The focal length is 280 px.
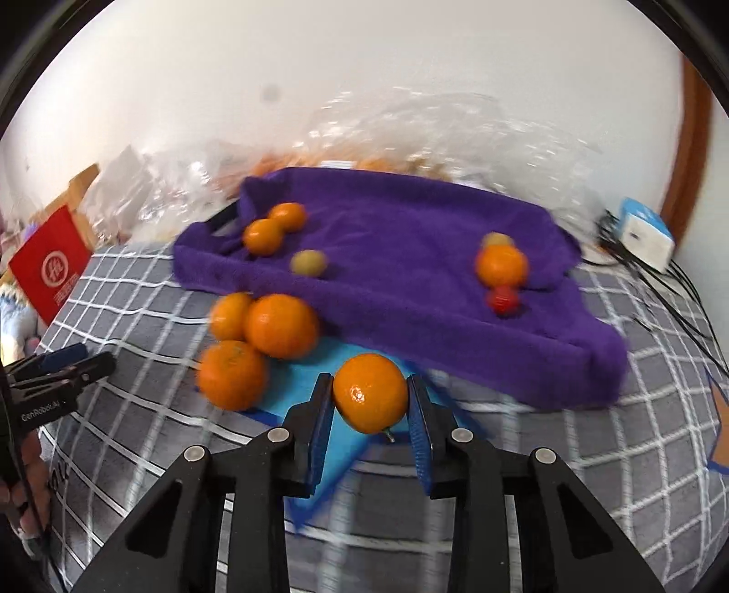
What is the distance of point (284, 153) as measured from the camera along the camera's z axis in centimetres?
36.5

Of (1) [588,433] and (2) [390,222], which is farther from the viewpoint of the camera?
(2) [390,222]

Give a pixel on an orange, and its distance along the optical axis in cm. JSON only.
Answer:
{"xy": [369, 393], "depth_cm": 9.8}

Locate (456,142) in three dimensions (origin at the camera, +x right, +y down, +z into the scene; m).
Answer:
(0.118, -0.228, 0.322)

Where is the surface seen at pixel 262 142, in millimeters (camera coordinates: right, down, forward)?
(-198, -308, 424)

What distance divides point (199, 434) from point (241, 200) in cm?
23.2

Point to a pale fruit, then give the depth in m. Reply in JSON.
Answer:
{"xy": [497, 238], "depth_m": 0.215}

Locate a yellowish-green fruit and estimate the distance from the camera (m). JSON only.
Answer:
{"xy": [309, 263], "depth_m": 0.200}

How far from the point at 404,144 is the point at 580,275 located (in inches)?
11.18

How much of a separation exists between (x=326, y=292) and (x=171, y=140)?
621mm

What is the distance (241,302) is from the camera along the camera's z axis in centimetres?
16.9

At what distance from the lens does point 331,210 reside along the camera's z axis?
0.969 ft

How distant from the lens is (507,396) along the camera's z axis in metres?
0.145

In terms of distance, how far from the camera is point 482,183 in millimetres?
293

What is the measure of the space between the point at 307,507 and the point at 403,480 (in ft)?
0.157

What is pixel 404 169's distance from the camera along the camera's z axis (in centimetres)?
34.2

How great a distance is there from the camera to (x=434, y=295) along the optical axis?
0.198m

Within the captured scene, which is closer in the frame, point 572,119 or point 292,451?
point 292,451

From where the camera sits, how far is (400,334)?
0.156m

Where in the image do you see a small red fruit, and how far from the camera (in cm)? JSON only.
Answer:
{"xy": [503, 300], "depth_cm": 17.3}

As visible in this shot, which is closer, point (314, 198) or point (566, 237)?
point (566, 237)
